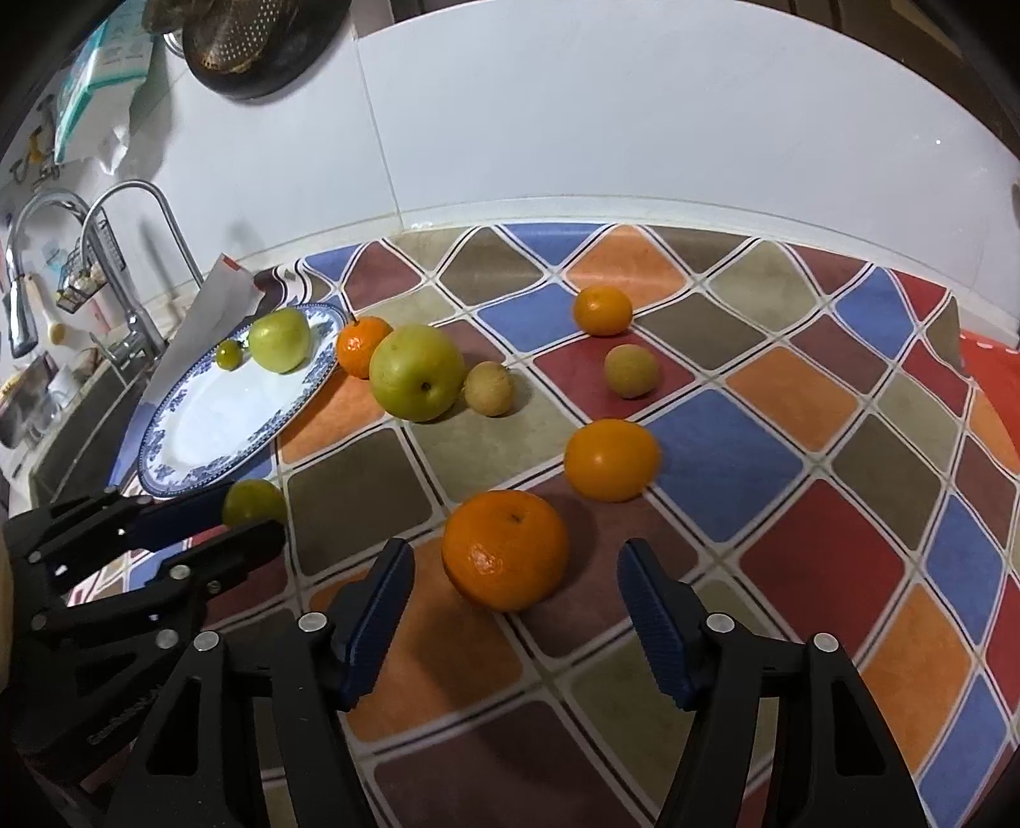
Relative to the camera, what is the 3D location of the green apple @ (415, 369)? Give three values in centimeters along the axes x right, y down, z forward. (-4.6, -3.1, 17.6)
